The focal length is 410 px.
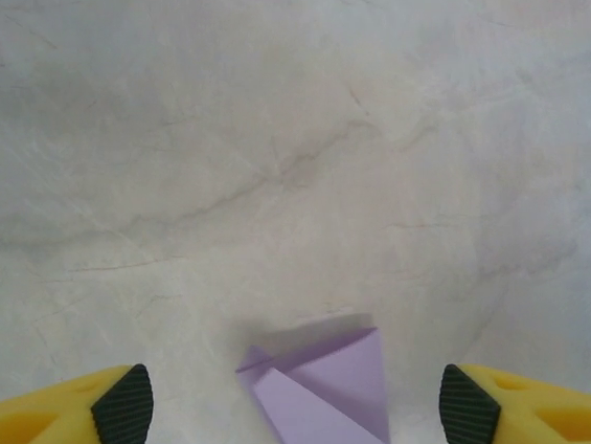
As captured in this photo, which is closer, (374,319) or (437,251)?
(374,319)

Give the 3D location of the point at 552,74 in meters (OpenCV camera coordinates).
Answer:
(0.221, -0.126, 0.354)

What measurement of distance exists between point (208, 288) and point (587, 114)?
0.403m

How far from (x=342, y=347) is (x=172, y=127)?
13.6 cm

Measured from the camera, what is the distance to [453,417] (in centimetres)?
8.6

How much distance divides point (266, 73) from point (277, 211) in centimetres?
6.5

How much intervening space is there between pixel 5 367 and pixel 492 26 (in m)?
0.352

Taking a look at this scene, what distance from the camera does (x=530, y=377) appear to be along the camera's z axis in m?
0.322

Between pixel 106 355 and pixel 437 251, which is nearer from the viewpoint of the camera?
pixel 106 355

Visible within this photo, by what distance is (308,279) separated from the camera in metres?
0.204

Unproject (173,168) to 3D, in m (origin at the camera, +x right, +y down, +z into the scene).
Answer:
(-0.050, -0.022, 0.169)

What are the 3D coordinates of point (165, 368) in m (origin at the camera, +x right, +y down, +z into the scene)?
(-0.052, 0.059, 0.164)

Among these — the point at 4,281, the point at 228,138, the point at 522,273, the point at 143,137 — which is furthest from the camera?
the point at 522,273

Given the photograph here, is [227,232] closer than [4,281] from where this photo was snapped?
No

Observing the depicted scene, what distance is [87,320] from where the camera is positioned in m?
0.149

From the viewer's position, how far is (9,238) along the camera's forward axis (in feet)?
0.447

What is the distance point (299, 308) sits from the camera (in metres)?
0.201

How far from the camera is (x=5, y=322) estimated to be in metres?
0.135

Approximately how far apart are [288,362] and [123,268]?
0.288 ft

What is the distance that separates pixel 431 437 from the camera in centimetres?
25.3

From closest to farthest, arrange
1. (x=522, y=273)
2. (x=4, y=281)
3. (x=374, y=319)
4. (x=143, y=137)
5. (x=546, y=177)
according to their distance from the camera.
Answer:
(x=4, y=281)
(x=143, y=137)
(x=374, y=319)
(x=522, y=273)
(x=546, y=177)

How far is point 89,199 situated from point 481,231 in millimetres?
250

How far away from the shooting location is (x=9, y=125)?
0.452ft
